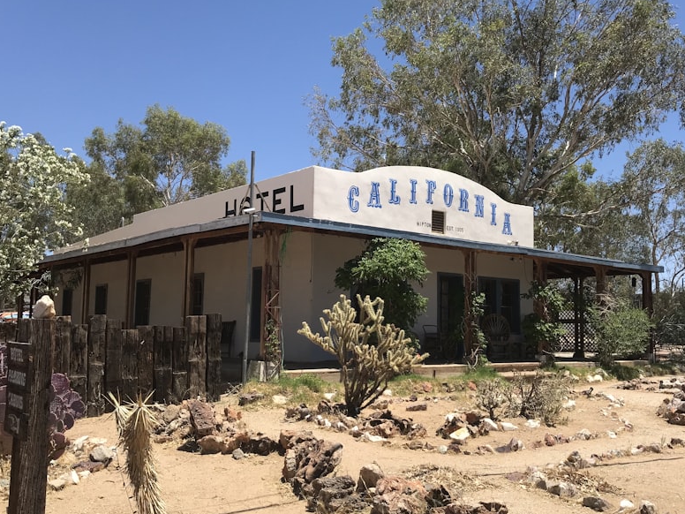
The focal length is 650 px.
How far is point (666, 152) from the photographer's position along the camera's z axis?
29283 millimetres

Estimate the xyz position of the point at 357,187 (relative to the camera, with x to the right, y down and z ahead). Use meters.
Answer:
(0.38, -1.64, 15.36)

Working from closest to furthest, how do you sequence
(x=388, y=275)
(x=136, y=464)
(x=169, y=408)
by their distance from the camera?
1. (x=136, y=464)
2. (x=169, y=408)
3. (x=388, y=275)

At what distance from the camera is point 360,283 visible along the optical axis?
13.2 metres

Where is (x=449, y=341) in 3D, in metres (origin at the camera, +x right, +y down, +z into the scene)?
(2.60, 2.04, 15.46)

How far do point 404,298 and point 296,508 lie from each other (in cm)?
805

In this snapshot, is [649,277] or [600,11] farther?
[600,11]

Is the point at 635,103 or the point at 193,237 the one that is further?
the point at 635,103

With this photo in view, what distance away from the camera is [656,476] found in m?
5.91

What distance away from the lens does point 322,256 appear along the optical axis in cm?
1436

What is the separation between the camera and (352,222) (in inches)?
599

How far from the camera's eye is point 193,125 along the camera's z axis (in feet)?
129

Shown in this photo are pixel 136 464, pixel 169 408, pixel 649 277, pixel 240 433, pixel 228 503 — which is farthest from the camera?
pixel 649 277

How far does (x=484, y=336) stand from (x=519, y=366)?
4.70 ft

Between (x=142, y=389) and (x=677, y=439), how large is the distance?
7.29m

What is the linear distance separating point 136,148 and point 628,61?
91.0ft

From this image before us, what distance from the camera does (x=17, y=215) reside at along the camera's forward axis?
1323 cm

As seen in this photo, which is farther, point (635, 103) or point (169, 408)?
point (635, 103)

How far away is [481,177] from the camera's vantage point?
29.4 metres

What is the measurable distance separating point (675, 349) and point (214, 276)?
73.2 ft

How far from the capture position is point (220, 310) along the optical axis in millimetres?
16359

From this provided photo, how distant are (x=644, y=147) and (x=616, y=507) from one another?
2863cm

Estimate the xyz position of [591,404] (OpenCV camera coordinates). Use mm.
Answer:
(4379, 2597, 11065)
